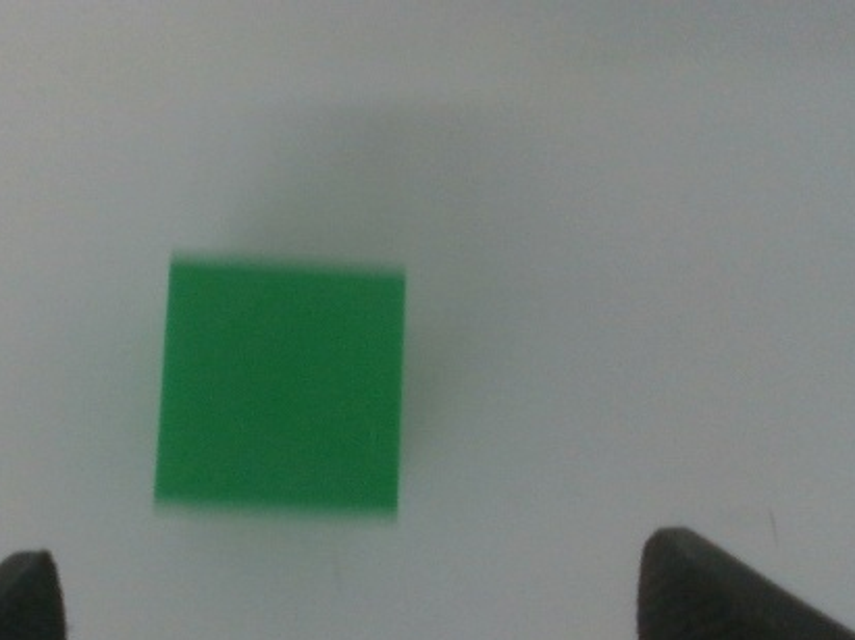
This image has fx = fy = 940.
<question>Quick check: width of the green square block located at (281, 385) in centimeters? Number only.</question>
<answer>4.8</answer>
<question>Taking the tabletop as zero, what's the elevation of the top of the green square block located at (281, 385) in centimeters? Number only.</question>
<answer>5.1</answer>
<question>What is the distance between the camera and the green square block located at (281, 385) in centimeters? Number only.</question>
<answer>19.2</answer>
